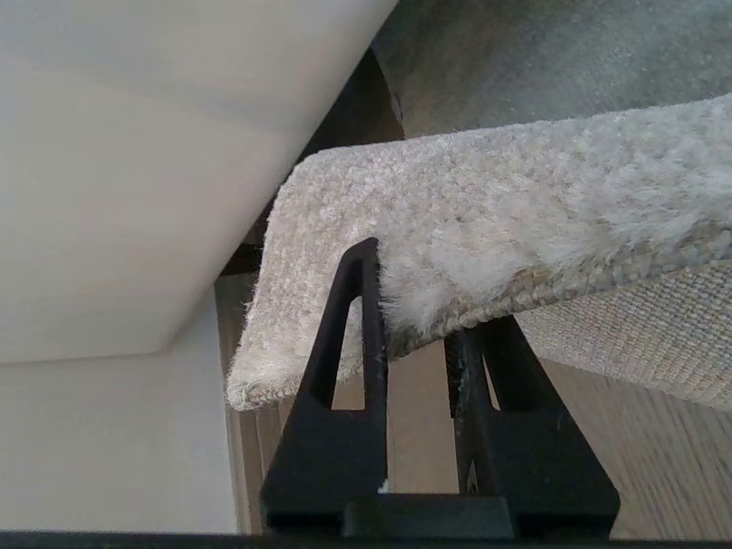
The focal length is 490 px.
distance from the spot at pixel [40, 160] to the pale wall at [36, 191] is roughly 3.7 cm
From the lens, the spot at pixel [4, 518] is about 60.5 cm away.
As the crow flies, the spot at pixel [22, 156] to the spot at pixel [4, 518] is 51.4 cm.
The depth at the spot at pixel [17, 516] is 61.1 cm.
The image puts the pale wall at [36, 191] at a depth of 36.5 cm.
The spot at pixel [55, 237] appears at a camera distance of 42.1 cm.
